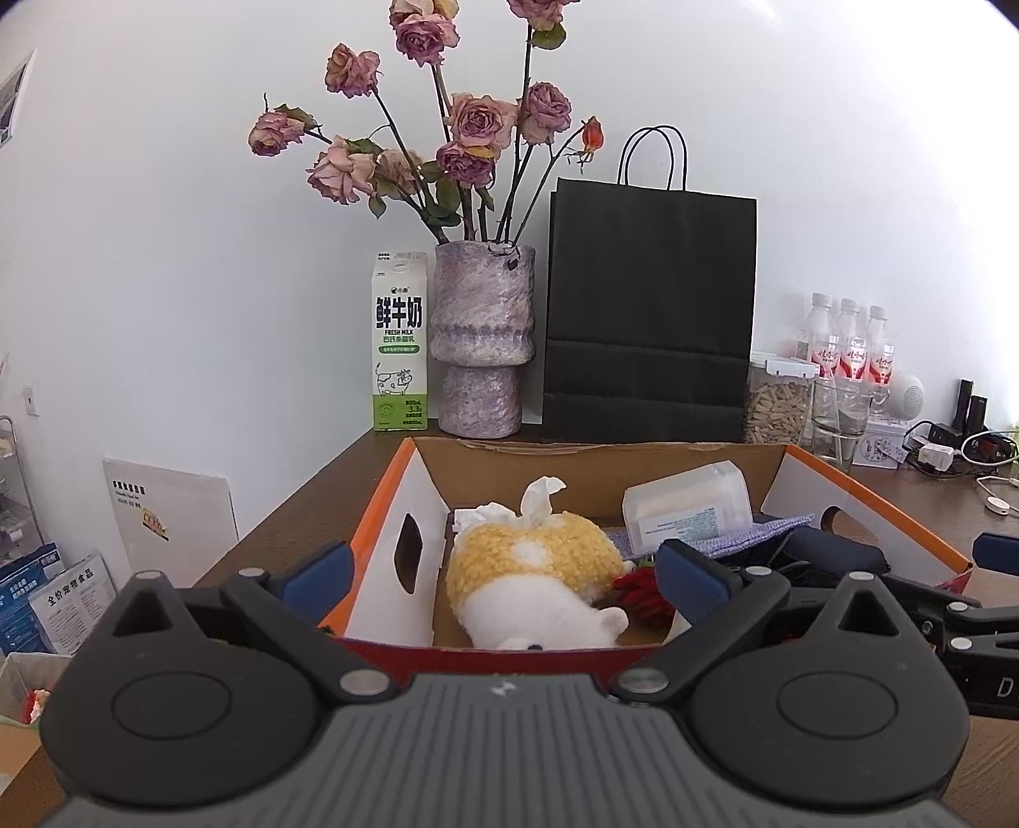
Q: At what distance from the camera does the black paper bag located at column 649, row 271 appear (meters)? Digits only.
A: 0.528
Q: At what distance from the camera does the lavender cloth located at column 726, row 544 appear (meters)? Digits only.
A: 0.221
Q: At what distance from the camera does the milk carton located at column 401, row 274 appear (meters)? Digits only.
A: 0.568
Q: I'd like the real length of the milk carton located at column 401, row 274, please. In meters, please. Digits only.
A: 0.231
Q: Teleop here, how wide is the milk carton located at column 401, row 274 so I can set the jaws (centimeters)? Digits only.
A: 6.9
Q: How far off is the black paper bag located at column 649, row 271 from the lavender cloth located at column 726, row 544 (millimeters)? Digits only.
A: 396
